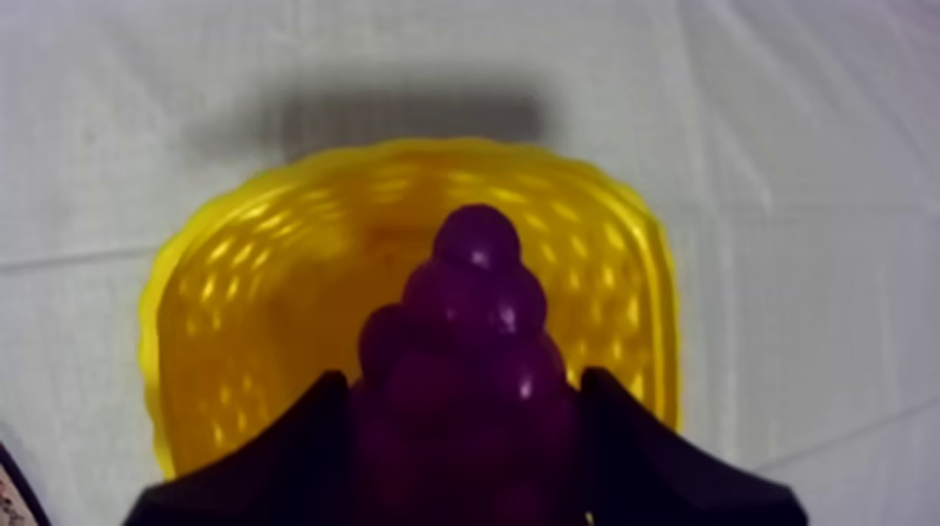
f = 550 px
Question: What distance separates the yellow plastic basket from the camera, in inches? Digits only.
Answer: 9.4

